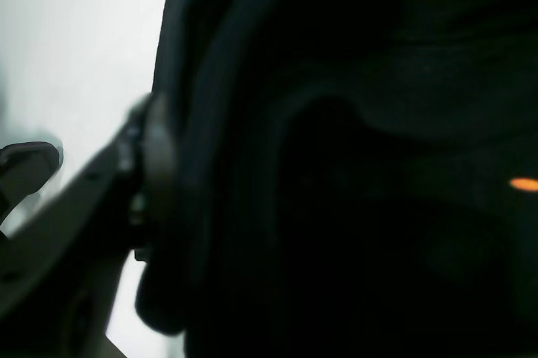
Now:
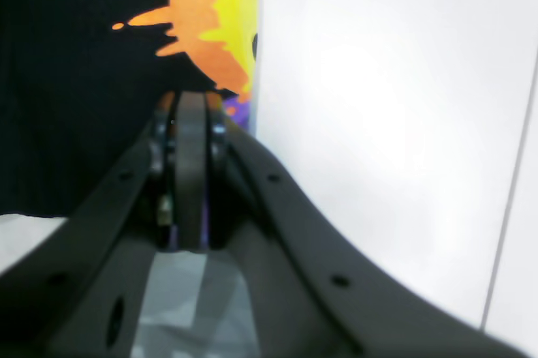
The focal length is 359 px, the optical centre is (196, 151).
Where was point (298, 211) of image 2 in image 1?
on the gripper
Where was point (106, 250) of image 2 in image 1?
on the gripper
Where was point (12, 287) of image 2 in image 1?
on the gripper
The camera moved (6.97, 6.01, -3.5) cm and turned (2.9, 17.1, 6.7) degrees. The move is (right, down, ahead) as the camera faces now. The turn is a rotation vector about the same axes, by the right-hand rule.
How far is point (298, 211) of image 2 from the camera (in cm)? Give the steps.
In image 1: it moves with the camera, so can't triangulate
Depth ≈ 7.3 cm
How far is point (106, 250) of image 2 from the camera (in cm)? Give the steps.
In image 1: it moves with the camera, so can't triangulate
Depth ≈ 6.4 cm
